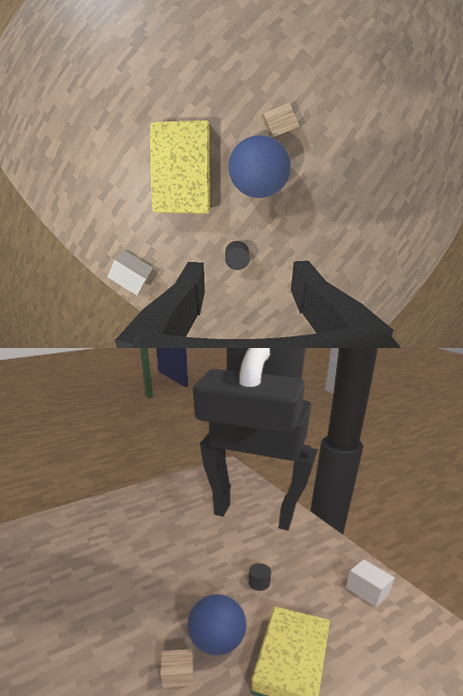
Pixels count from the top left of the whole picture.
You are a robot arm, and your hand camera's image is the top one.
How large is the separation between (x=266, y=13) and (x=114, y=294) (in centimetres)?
136.0

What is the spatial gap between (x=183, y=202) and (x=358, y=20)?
1.164 ft

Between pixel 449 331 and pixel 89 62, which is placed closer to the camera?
pixel 89 62

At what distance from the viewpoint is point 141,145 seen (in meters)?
0.282

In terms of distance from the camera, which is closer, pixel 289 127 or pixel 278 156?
pixel 278 156

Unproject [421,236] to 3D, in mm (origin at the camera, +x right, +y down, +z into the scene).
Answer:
(313, 102, 297)

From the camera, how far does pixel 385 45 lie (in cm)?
27.1

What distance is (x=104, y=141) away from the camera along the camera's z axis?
281mm

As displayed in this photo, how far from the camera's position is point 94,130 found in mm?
280

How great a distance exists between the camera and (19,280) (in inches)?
42.22

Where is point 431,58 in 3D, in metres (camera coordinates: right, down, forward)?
(0.339, -0.196, 0.271)

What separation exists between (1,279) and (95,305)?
0.964 meters

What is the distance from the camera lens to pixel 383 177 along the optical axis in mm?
288

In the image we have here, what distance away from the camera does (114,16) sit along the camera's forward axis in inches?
10.43

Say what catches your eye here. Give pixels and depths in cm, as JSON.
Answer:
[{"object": "cap", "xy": [237, 255], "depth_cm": 27.2}, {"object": "ball", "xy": [260, 166], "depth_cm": 21.9}, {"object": "block", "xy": [279, 121], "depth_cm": 25.8}, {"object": "sponge", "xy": [181, 166], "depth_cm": 25.8}]

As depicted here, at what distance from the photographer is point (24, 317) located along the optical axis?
1.104 meters

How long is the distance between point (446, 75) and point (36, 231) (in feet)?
5.834

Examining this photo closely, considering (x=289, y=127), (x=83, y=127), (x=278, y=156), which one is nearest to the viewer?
(x=278, y=156)
